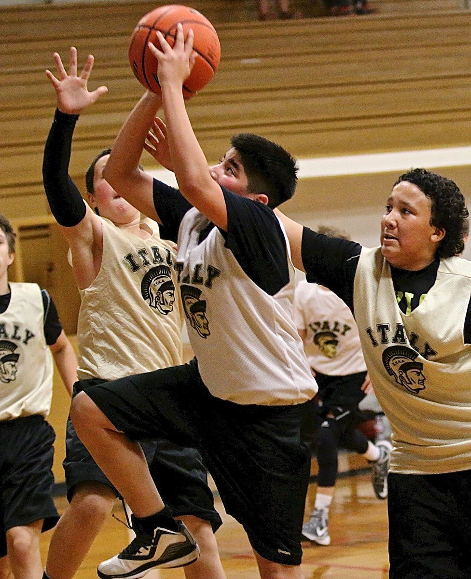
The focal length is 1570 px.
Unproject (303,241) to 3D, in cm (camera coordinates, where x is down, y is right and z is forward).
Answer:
(-16, 22, 517)

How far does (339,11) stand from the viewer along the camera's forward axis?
19.2 m

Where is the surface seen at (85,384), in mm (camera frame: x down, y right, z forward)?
(364, -578, 6027)

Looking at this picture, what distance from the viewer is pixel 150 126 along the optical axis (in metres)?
5.12

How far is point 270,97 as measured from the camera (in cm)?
1656

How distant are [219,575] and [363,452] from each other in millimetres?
5478

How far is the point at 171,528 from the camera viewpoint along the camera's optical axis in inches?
189

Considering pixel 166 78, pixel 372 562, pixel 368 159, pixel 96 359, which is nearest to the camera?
pixel 166 78

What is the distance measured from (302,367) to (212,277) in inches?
17.5

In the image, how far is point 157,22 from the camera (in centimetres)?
484

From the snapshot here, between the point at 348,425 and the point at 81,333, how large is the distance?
503 cm

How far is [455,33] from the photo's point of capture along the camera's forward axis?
1877 cm

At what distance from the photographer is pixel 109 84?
16.2 m

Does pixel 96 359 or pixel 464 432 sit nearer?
pixel 464 432

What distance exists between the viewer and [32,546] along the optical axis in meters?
6.54

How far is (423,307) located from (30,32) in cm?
1316

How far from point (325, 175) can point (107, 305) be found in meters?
9.08

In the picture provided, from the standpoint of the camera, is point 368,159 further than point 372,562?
Yes

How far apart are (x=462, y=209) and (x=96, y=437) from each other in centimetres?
140

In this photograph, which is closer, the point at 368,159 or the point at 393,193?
the point at 393,193

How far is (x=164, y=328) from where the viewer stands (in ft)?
20.6

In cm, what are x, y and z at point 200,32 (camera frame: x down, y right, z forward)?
(-81, -11, 496)

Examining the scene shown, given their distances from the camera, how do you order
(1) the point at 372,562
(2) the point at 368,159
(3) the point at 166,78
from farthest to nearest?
(2) the point at 368,159
(1) the point at 372,562
(3) the point at 166,78
